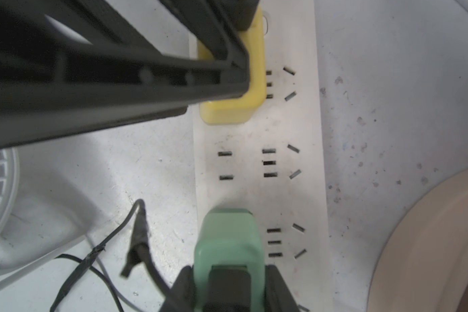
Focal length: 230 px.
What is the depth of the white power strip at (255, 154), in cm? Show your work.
Actual size ≈ 7.8 cm
Edges: (195, 159), (323, 150)
Size in the image = √((323 - 195)² + (159 - 150)²) = 128 px
Depth = focal length × actual size / size in the image = 230 × 7.8 / 128 = 14.0 cm
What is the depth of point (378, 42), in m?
0.159
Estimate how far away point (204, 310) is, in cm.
6.7
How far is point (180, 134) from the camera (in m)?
0.157
